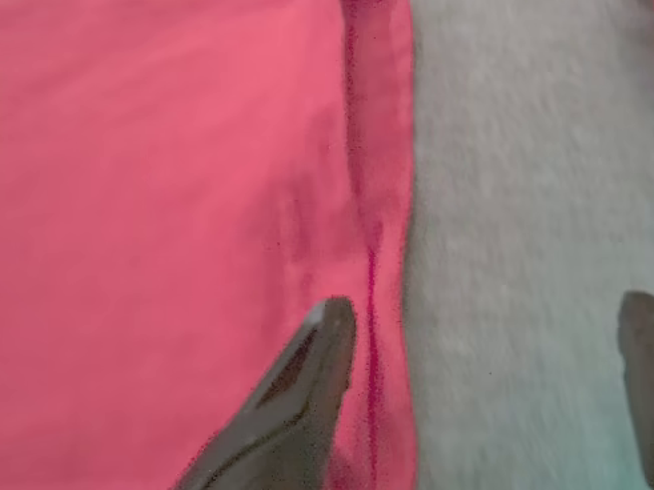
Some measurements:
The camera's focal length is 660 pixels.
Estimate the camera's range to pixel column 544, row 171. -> 14.2 cm
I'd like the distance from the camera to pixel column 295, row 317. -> 12.4 cm
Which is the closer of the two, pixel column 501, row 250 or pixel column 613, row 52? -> pixel column 501, row 250
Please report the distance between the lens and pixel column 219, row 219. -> 14.5 cm
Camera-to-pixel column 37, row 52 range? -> 19.4 cm
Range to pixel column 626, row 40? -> 17.0 cm
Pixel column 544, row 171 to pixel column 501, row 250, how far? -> 2.6 cm
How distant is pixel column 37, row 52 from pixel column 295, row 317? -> 11.7 cm
